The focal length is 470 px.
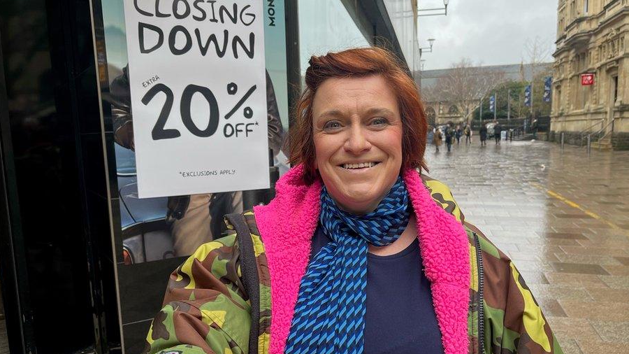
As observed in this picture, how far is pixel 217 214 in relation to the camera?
10.1ft

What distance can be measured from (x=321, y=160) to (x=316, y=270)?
363mm

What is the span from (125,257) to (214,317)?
169 cm

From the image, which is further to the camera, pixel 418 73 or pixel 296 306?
pixel 418 73

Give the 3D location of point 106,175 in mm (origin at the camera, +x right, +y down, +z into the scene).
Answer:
(-1194, -6, 2705)

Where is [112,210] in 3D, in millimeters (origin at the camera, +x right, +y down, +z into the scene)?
(-1170, 197, 2730)

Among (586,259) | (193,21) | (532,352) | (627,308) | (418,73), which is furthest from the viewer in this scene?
(418,73)

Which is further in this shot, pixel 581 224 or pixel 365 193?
pixel 581 224

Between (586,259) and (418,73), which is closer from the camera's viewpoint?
(586,259)

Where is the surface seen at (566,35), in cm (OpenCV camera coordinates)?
(2222, -1248, 4154)

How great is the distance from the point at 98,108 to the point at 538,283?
4510 millimetres

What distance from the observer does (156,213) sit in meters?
2.86

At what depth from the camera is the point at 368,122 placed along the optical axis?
1.54 metres

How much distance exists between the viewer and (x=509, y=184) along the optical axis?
1285 cm

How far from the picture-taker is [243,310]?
55.2 inches

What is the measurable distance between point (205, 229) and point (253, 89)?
3.15 feet

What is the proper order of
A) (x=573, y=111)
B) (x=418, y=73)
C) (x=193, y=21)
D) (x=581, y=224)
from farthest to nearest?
(x=573, y=111) → (x=418, y=73) → (x=581, y=224) → (x=193, y=21)

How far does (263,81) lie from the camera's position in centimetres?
308

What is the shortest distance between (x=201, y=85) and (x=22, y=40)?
3.84ft

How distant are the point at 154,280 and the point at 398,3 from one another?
11.0 meters

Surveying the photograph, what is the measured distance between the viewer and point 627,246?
20.9 feet

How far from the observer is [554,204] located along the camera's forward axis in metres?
9.68

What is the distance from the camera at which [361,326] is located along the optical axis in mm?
1360
